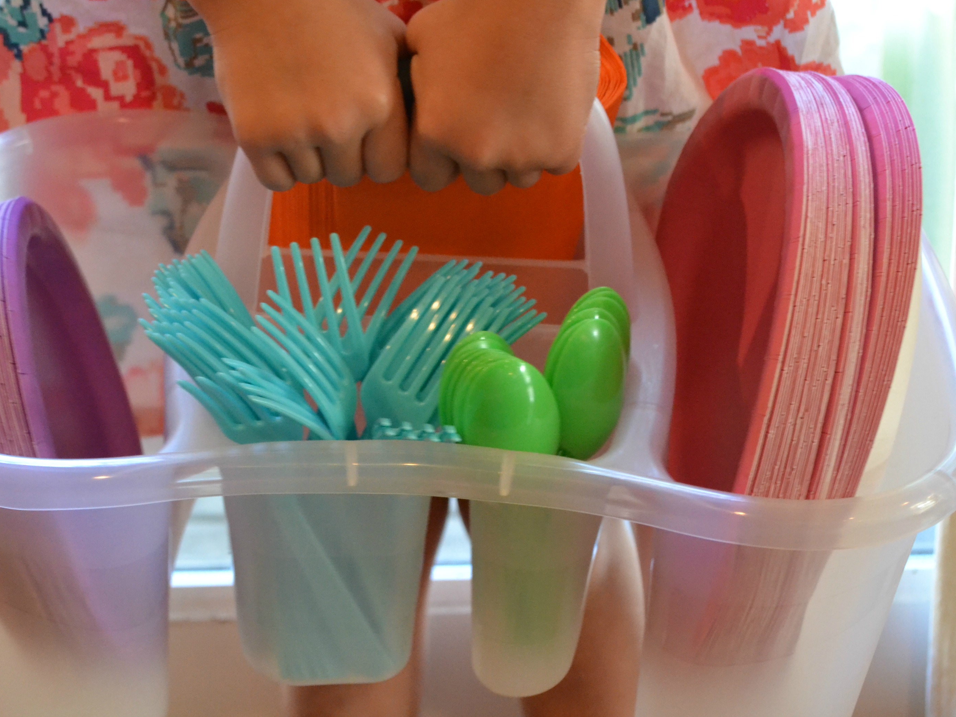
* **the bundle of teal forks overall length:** 0.191 m
